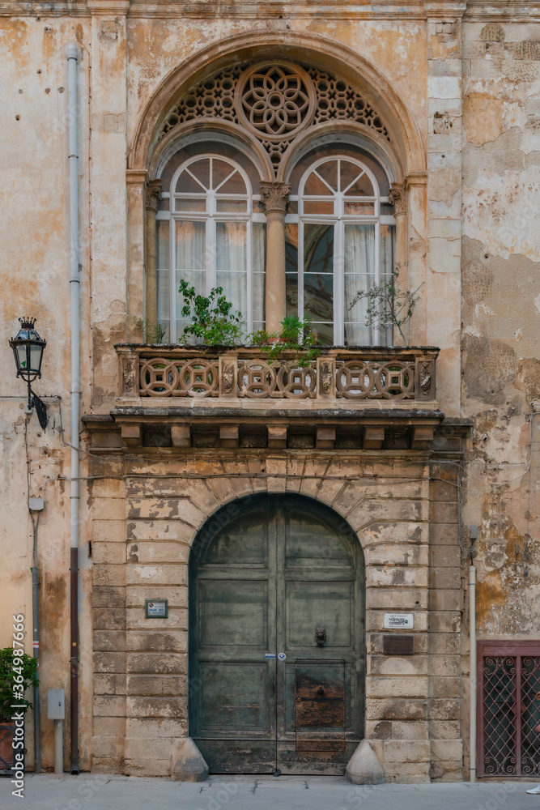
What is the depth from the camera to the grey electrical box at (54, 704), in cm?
1087.5
